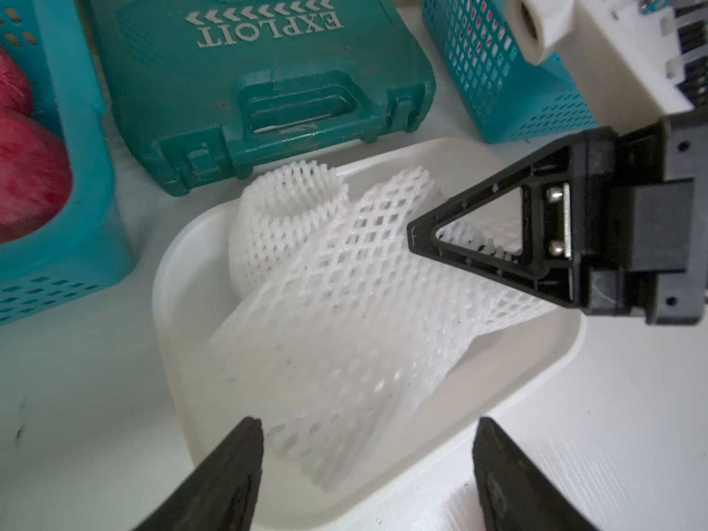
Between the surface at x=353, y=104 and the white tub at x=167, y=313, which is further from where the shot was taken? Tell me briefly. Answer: The surface at x=353, y=104, I'd say.
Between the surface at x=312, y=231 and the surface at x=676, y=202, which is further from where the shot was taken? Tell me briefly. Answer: The surface at x=312, y=231, I'd say.
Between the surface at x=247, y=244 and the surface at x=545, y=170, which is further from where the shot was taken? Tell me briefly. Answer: The surface at x=247, y=244, I'd say.
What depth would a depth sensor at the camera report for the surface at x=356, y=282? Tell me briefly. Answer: It's roughly 15.0 cm from the lens.
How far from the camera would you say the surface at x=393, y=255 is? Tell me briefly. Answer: The camera is 15.4 cm from the surface at x=393, y=255.
